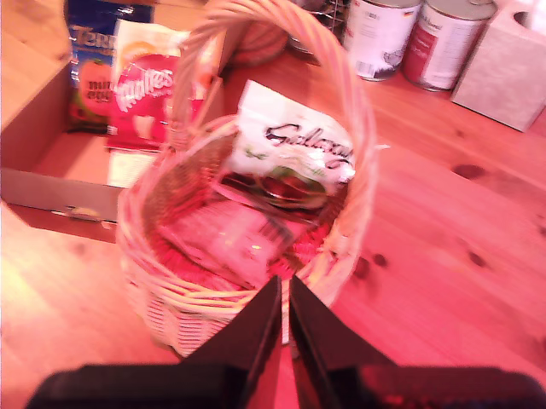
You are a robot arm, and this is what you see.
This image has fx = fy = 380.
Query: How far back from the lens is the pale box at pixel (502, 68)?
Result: 52.0 centimeters.
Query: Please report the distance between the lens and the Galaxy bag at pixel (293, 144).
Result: 31.5 centimeters.
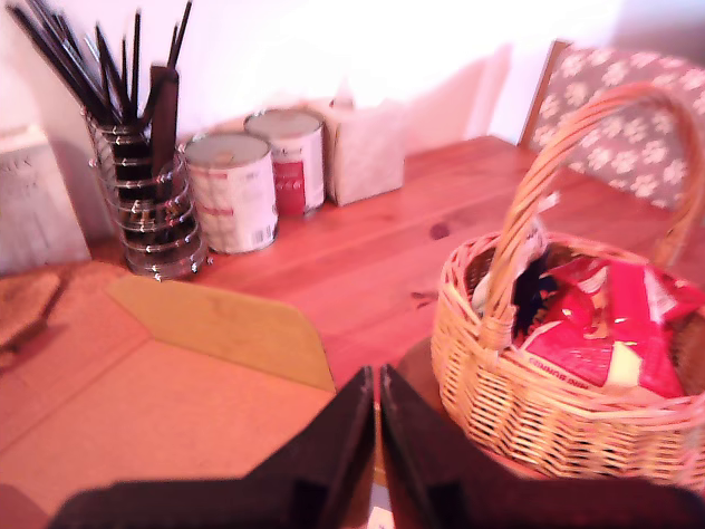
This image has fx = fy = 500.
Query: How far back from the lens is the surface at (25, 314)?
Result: 45.4 centimeters.
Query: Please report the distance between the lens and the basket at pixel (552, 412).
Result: 28.8 centimeters.
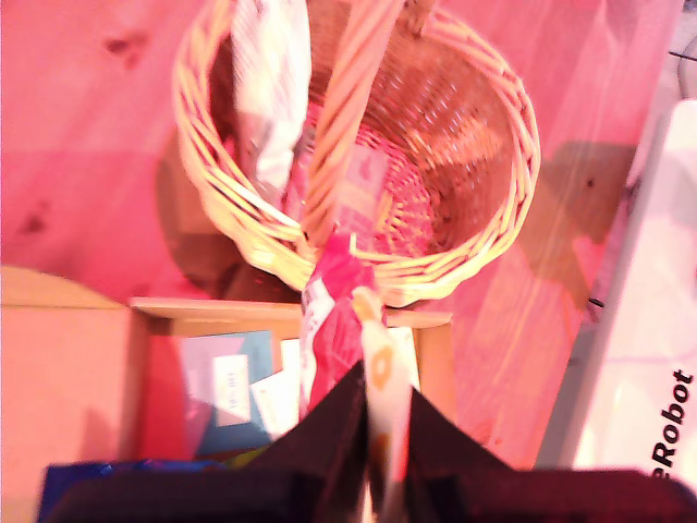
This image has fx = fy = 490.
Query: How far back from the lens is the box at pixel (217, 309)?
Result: 29.8 centimeters.
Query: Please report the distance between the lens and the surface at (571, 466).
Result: 39.2 centimeters.
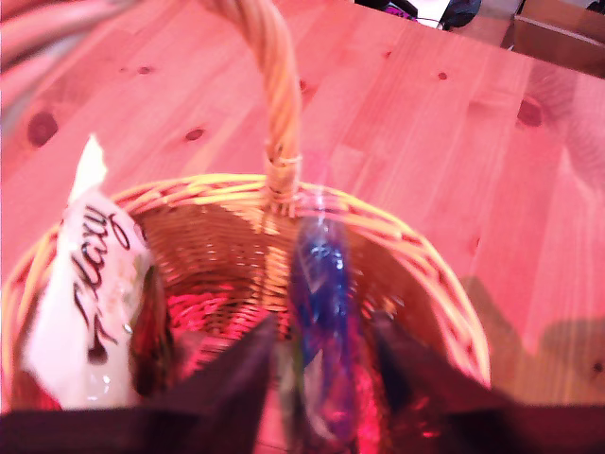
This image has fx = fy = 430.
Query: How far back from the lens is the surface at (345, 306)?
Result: 14.7 centimeters.
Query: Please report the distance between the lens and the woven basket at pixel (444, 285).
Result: 18.8 centimeters.
